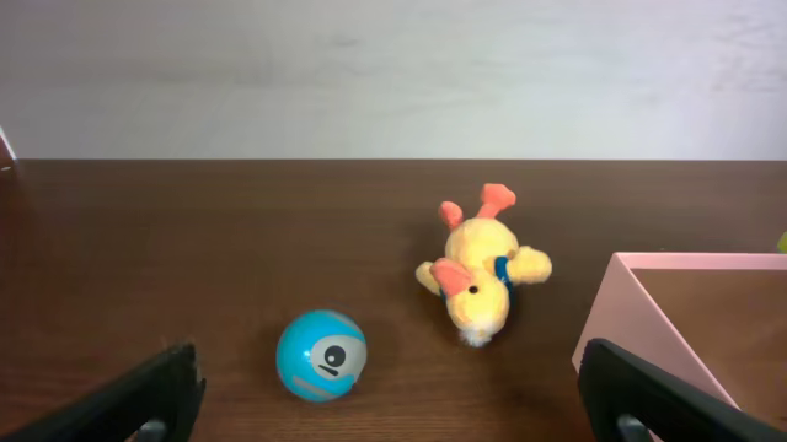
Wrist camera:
Q1. Is it true or false that the blue ball lies on the side of the yellow plush duck opposite the right?
Options: false | true
A1. true

Q2. A vertical partition drawn in the image halfway between the yellow plush duck and the blue ball splits the picture in two. Which part holds the blue ball: right or left?
Options: right | left
A2. left

